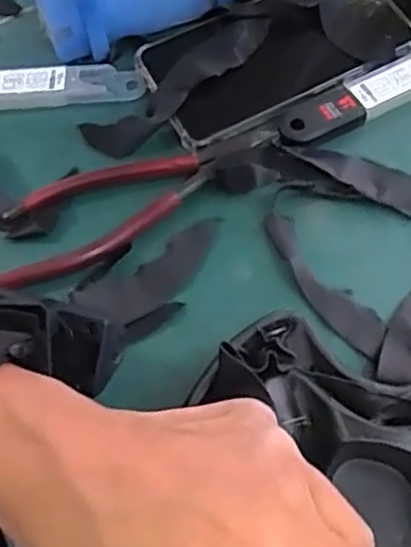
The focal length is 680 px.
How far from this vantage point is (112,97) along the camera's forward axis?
40.6cm

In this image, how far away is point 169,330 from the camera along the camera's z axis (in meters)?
0.345

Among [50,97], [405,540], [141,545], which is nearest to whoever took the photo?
[141,545]

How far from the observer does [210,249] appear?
1.195 ft

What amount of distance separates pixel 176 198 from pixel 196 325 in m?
0.070

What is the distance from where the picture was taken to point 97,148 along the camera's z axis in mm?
388

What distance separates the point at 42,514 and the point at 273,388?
11.1cm

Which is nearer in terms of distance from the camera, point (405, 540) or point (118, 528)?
point (118, 528)

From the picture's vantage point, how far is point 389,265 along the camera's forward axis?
360 millimetres

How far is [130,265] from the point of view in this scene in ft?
1.168

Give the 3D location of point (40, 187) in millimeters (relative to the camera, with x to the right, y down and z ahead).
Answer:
(-93, -48, 375)

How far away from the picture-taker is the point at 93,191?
1.239 feet

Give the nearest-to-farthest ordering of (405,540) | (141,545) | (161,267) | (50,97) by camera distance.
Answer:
(141,545) → (405,540) → (161,267) → (50,97)

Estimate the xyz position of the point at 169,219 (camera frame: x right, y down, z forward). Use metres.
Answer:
(-0.020, -0.030, 0.367)

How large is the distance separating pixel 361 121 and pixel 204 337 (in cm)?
15.5

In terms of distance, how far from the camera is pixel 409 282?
0.355m

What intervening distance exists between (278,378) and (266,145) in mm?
142

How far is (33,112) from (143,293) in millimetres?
144

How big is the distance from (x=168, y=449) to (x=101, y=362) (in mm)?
77

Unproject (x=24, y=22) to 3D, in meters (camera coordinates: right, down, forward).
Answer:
(-0.125, -0.172, 0.443)

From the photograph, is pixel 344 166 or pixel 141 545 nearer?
pixel 141 545

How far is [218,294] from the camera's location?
35.4cm
